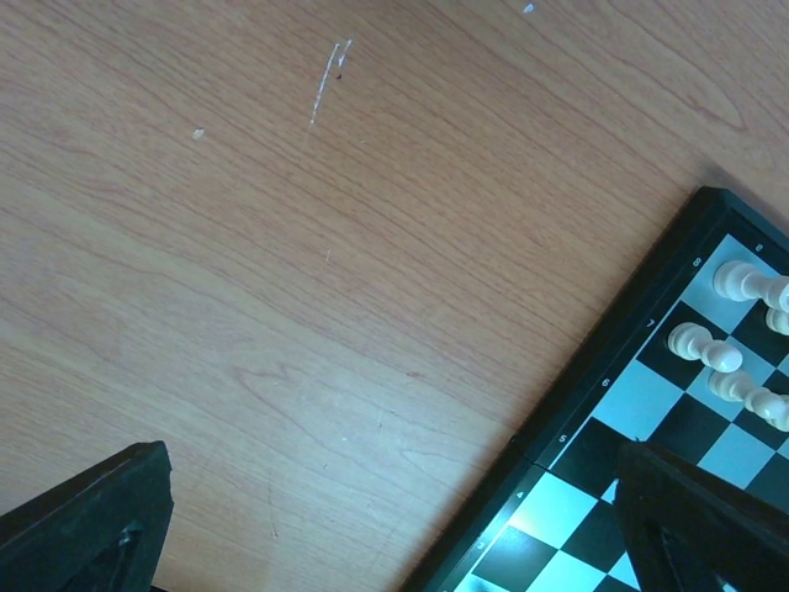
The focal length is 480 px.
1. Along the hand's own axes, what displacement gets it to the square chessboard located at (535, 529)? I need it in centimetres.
6.8 centimetres right, 12.4 centimetres down and 8.9 centimetres forward
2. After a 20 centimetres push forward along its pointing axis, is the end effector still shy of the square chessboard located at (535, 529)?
no
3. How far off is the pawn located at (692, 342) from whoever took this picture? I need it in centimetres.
19.9 centimetres
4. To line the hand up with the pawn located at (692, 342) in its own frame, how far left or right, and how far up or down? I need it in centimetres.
12.5 centimetres right and 2.9 centimetres down
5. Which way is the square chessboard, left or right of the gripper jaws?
right
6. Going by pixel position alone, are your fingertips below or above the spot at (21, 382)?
below
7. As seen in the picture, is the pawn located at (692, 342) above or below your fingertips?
above
